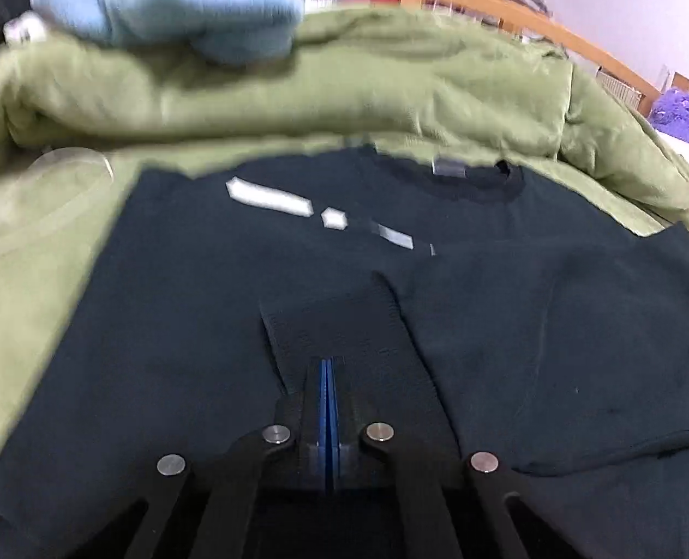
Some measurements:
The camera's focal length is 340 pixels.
### Please tell me the depth of the cuff at x=333, y=316 as seen from the camera.
A. 0.08 m B. 0.02 m C. 0.04 m D. 0.15 m
D. 0.15 m

### Which is closer to where the photo was taken from, pixel x=366, y=375 or pixel x=205, y=113?
A. pixel x=366, y=375 B. pixel x=205, y=113
A. pixel x=366, y=375

### From the camera, how far is pixel x=216, y=283?
A. 0.37 m B. 0.16 m C. 0.24 m D. 0.55 m
B. 0.16 m

### Which one is more distant from the lens: pixel x=534, y=67 or pixel x=128, y=402?
A. pixel x=128, y=402 B. pixel x=534, y=67
B. pixel x=534, y=67

